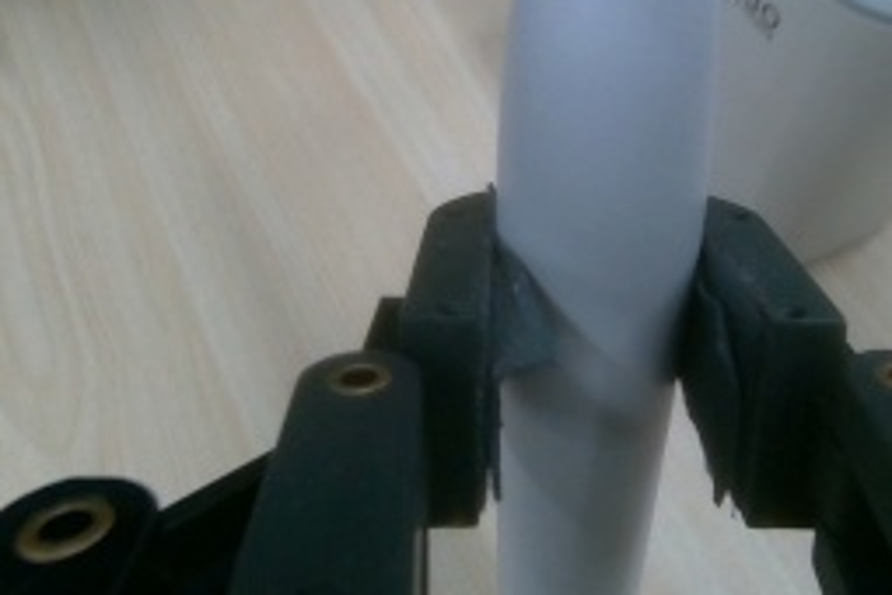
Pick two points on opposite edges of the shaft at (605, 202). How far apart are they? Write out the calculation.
Real span ≈ 2.3 cm
Endpoints: (498, 195), (704, 209)
Span in the image = sqrt((704 - 498)^2 + (209 - 195)^2) = 206 px
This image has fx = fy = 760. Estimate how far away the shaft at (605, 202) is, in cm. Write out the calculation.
Depth = focal length * real span / span in the image = 760 * 2.3 / 206 = 8.5 cm
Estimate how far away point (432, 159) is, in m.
0.27
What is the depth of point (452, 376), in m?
0.07
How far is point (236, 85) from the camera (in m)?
0.28
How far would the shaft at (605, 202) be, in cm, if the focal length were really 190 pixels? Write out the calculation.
Depth = focal length * real span / span in the image = 190 * 2.3 / 206 = 2.1 cm
